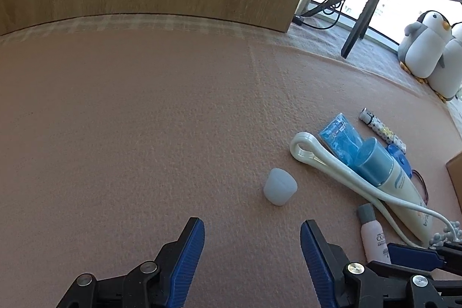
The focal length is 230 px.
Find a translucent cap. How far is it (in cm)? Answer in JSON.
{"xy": [280, 187], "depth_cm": 15.4}
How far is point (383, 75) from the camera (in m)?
0.38
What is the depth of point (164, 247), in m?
0.09
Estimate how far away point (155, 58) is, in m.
0.21
